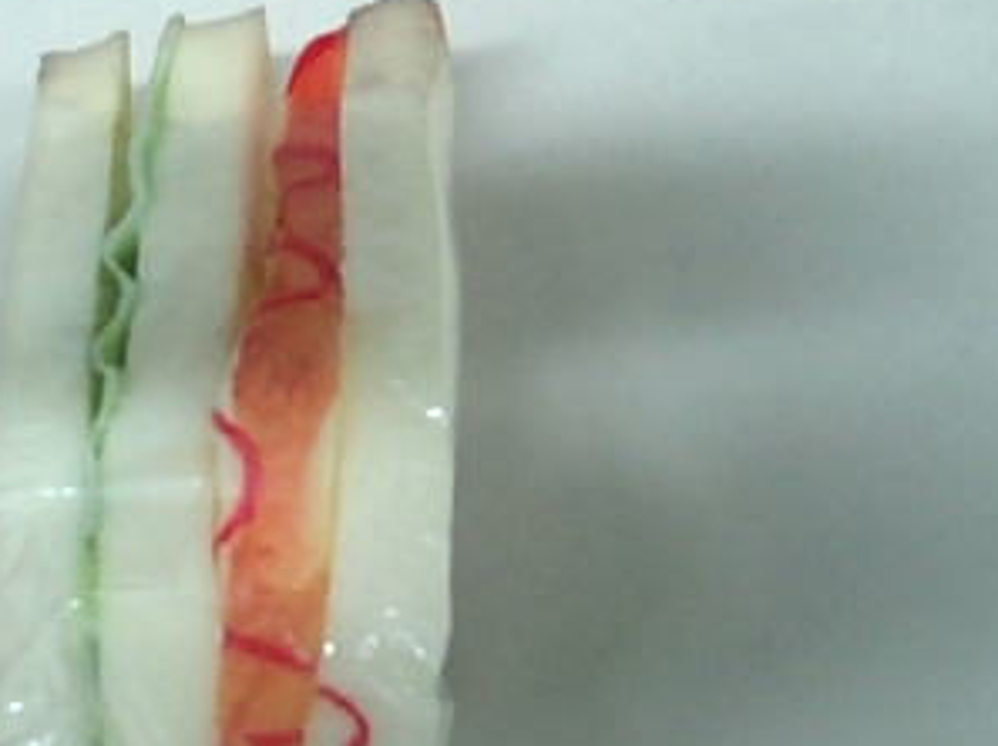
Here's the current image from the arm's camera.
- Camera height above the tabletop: 20.5 centimetres
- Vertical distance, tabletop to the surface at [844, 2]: 0.0 centimetres
